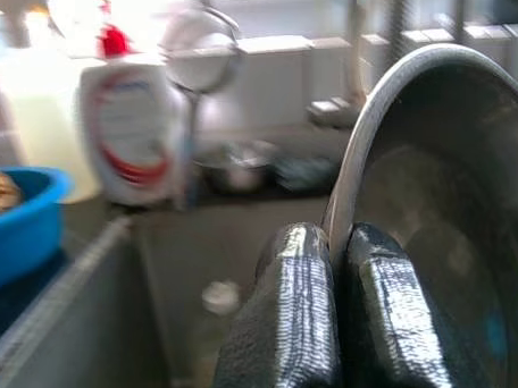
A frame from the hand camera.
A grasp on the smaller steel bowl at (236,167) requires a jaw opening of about 0.070 m.
